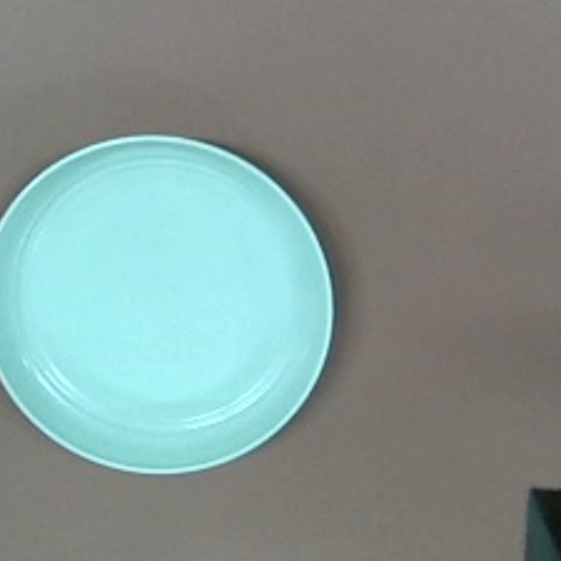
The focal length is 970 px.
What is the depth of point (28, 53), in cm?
54.6
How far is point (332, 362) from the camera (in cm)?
57.3
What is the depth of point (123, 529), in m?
0.593
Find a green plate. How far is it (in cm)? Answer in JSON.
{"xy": [155, 302], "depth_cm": 56.4}
